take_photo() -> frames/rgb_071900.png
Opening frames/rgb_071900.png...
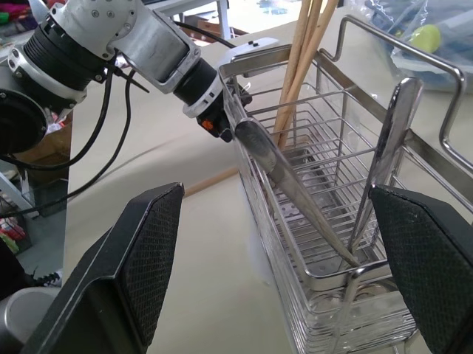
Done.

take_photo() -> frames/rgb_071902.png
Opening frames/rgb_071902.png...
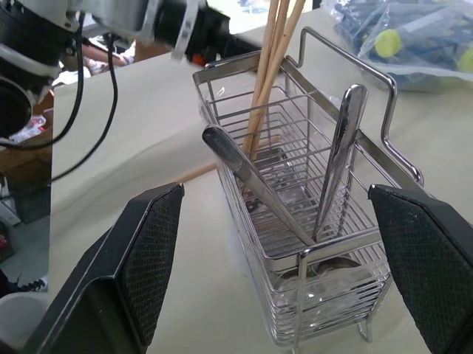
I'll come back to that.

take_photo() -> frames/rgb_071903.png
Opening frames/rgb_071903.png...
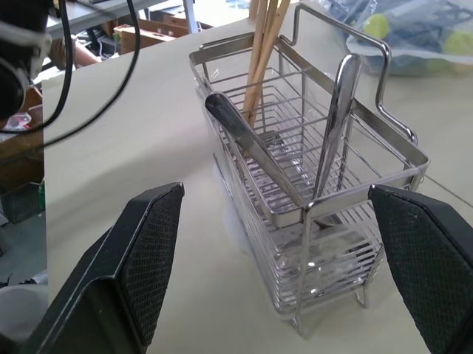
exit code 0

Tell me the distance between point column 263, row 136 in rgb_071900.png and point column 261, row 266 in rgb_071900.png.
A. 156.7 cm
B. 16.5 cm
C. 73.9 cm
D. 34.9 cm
B. 16.5 cm
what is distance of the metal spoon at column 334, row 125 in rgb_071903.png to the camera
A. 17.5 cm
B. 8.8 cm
A. 17.5 cm
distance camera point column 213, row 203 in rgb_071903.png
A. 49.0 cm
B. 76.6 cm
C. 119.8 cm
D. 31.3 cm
D. 31.3 cm
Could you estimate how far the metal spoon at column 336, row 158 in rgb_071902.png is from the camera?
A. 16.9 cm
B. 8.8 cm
A. 16.9 cm
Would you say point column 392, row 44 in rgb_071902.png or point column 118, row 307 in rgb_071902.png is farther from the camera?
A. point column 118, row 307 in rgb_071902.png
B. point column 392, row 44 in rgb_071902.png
B. point column 392, row 44 in rgb_071902.png
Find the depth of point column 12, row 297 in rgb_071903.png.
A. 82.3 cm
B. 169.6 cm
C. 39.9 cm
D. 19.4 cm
C. 39.9 cm
